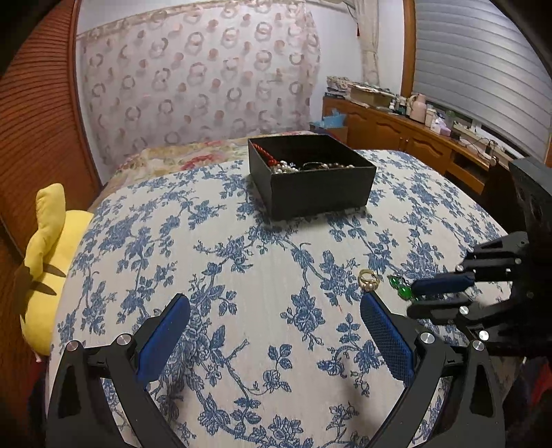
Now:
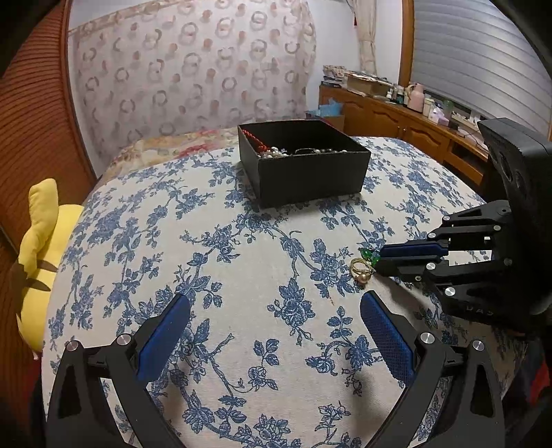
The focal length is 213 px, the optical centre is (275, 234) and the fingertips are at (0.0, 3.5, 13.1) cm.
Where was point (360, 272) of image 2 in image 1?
[367, 281]
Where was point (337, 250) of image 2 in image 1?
[345, 261]
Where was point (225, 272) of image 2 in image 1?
[239, 282]
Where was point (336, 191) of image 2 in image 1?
[342, 205]
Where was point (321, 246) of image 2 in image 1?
[330, 258]
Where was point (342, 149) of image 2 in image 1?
[349, 164]
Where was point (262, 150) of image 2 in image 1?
[273, 164]
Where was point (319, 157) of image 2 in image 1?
[328, 173]
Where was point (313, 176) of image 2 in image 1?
[321, 191]
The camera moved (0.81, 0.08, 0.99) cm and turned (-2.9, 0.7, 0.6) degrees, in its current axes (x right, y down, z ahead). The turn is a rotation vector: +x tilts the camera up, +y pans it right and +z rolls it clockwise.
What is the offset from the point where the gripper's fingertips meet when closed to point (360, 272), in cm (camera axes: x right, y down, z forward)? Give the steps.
In image 1: (367, 281)
Lens distortion: small
Without the rotation = (367, 281) rotated by (2.9, -0.7, -0.6) degrees = (363, 269)
Parallax in x = 363 - 360 = 3 px, too small to triangulate
Depth by eye: about 15.8 cm
Right of the camera: about 6.8 cm
Down from the camera: about 3.0 cm
Offset = (right, down, depth) - fingertips = (6.8, 3.0, 15.8) - (0.0, 3.5, 13.1) = (6.8, -0.5, 2.7) cm
Would the fingertips close on that exact spot? no
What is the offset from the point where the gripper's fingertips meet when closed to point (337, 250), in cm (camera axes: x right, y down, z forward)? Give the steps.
In image 1: (345, 261)
Lens distortion: small
Without the rotation = (345, 261) rotated by (2.9, -0.7, -0.6) degrees = (342, 249)
Parallax in x = 342 - 337 = 5 px, too small to triangulate
Depth by eye: about 18.2 cm
Right of the camera: about 5.5 cm
Down from the camera: about 1.4 cm
Offset = (right, down, depth) - fingertips = (5.5, 1.4, 18.2) - (0.0, 3.5, 13.1) = (5.5, -2.1, 5.1) cm
Would the fingertips close on that exact spot? no
